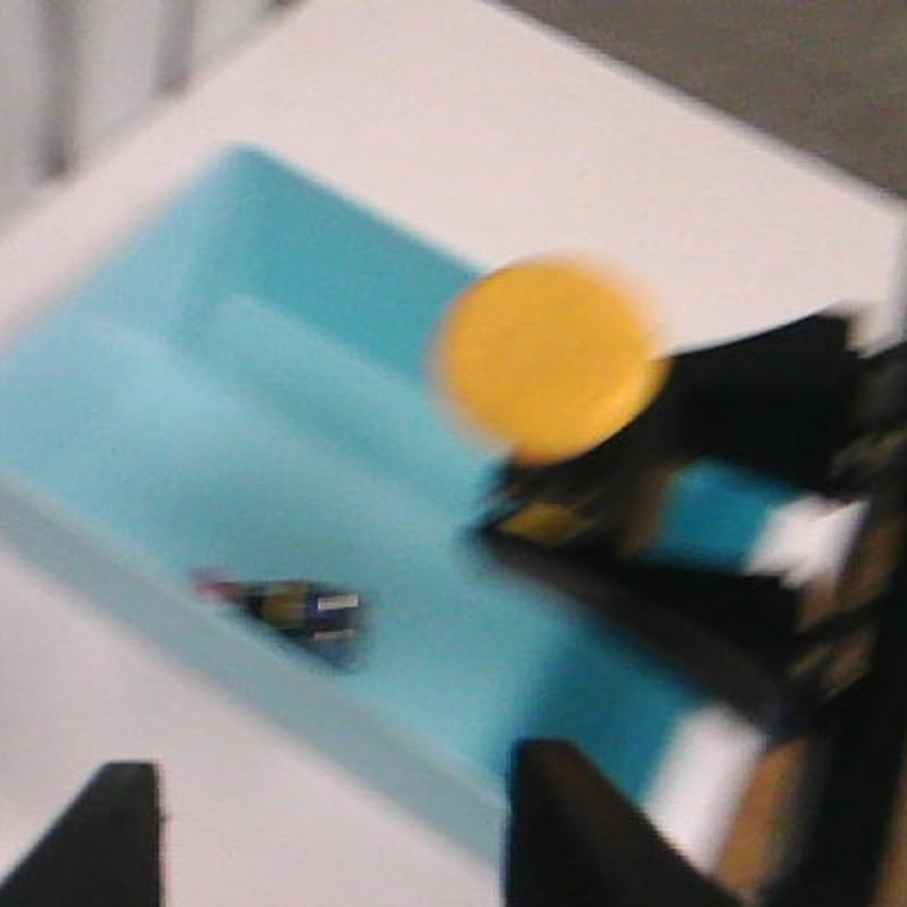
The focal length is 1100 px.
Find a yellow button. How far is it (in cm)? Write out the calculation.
Pixel: (547, 357)
Edges: (475, 284), (619, 428)
Apparent size = sqrt((619 - 475)**2 + (428 - 284)**2) = 204 px
Physical size ~ 3.6 cm
Distance = focal length * physical size / apparent size = 1100 * 3.6 / 204 = 19.4 cm
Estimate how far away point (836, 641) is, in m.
0.20
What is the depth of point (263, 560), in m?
0.54
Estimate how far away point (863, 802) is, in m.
0.20
